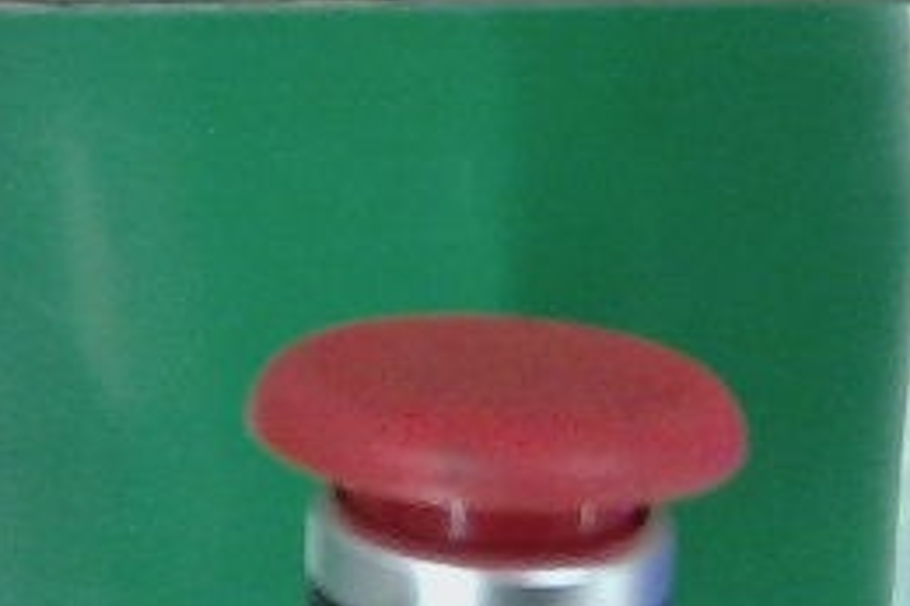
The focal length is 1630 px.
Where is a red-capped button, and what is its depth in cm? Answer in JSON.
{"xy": [477, 432], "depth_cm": 13.1}
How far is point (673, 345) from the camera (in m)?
0.213
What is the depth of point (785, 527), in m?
0.219
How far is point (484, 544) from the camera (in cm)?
13.2
